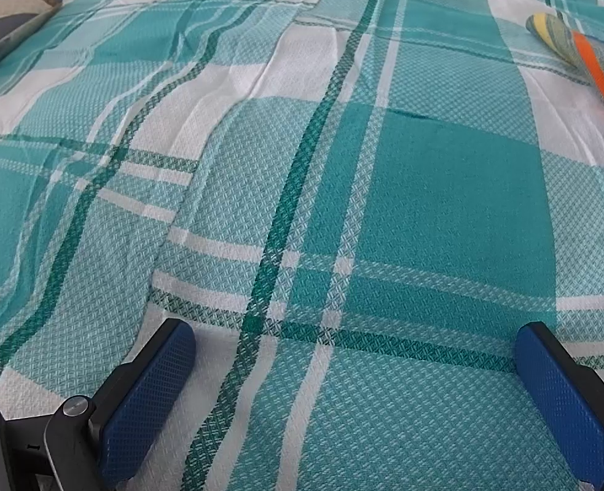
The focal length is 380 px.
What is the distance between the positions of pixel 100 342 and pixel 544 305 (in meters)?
0.122

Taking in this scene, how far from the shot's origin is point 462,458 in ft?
0.235

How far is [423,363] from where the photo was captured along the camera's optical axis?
0.086m

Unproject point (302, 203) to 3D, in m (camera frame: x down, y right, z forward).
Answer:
(-0.013, 0.000, 0.114)

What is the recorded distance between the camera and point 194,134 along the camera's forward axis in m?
0.138

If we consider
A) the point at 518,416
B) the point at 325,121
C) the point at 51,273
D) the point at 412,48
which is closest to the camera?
the point at 518,416

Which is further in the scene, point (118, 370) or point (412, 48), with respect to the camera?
point (412, 48)

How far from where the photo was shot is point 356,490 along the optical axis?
0.229 ft

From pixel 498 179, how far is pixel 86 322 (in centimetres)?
14.0

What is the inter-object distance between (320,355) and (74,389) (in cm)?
6.6

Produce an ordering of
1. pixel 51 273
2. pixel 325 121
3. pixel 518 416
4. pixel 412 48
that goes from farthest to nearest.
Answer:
pixel 412 48 > pixel 325 121 > pixel 51 273 > pixel 518 416

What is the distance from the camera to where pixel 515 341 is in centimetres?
8.7

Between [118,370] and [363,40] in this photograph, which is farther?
[363,40]

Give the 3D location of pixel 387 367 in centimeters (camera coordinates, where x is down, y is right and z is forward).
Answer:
(2.9, 2.0, 8.6)

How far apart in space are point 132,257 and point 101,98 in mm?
107

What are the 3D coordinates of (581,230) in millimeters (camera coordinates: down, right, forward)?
(-4, 96, 106)

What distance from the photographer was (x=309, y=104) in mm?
147

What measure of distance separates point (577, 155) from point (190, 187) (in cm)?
15.6

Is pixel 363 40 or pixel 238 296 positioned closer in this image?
pixel 238 296

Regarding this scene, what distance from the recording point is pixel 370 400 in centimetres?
8.2

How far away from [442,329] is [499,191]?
2.28 inches

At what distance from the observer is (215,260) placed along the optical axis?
104 millimetres

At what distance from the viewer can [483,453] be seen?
7.2 centimetres
